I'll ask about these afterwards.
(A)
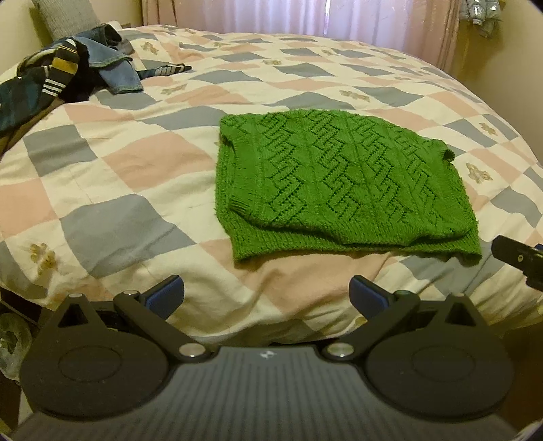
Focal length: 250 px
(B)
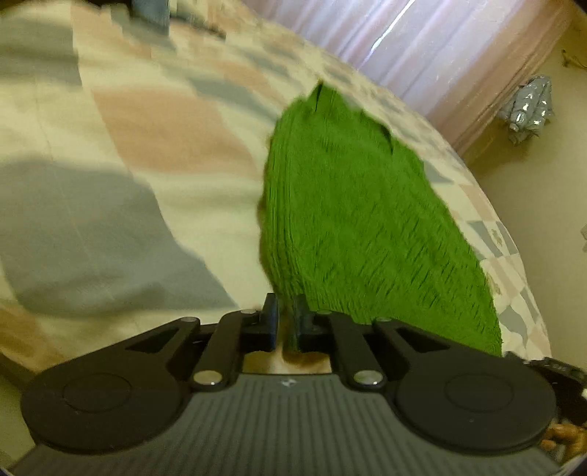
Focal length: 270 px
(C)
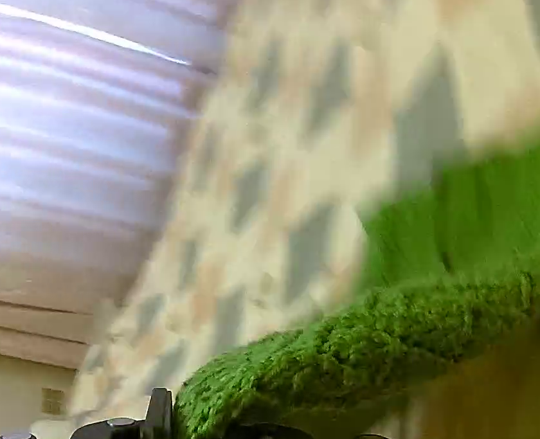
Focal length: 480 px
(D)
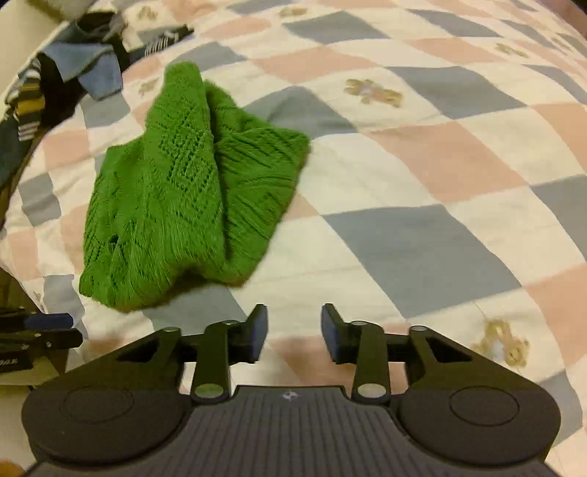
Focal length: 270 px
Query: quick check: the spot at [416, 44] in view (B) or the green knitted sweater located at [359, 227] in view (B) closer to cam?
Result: The green knitted sweater located at [359, 227] in view (B)
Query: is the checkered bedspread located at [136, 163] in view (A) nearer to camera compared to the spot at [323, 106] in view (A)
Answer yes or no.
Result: Yes
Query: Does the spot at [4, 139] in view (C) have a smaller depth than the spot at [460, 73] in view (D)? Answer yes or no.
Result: No
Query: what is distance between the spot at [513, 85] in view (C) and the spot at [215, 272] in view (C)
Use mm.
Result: 686 mm
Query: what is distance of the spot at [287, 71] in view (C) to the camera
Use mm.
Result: 920 mm
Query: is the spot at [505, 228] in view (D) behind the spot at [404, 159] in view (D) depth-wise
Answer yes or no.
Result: No
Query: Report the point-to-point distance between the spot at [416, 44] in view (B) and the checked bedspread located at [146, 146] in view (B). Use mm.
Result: 2009 mm
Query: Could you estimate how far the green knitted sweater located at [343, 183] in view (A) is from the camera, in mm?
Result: 309 mm
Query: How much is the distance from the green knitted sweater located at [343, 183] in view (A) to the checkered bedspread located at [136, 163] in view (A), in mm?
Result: 294 mm
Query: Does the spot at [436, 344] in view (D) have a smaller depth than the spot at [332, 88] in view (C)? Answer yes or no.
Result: Yes
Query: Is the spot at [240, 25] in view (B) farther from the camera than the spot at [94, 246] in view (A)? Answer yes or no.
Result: Yes
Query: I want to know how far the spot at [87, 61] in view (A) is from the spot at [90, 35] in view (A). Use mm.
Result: 170 mm
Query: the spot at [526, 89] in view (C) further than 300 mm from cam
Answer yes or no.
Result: Yes
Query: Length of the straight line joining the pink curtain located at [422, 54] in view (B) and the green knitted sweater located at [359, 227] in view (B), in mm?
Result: 1932 mm
